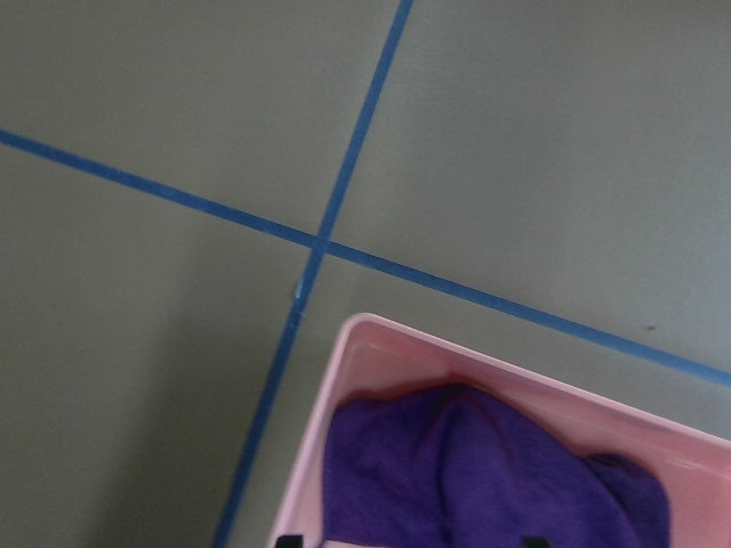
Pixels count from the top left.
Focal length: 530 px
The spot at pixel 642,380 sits 40.2 cm from the camera.
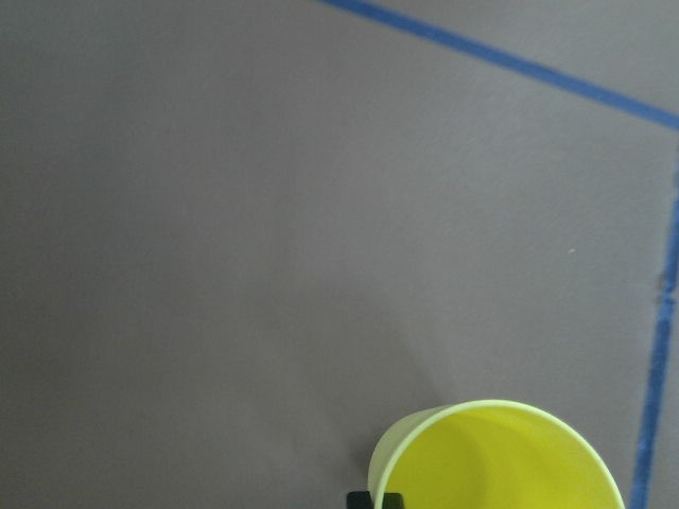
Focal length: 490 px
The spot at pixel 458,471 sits 23.4 cm from the camera.
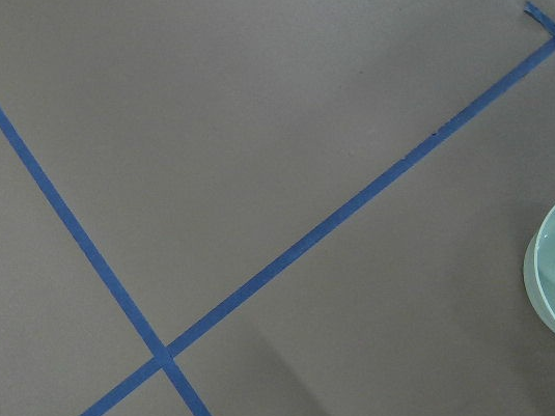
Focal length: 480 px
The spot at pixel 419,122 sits 38.3 cm from the camera.
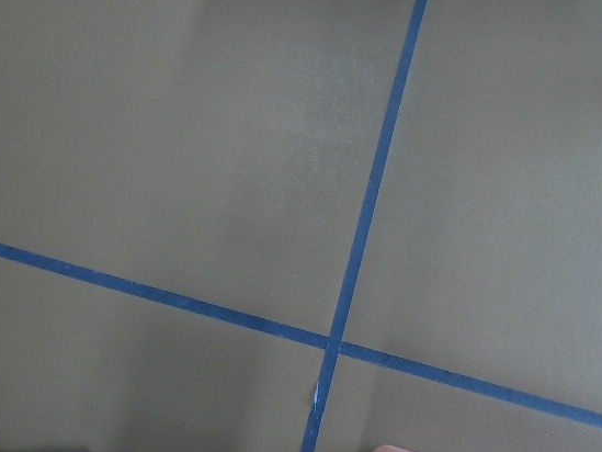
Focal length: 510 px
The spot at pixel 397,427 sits 38.0 cm from the camera.
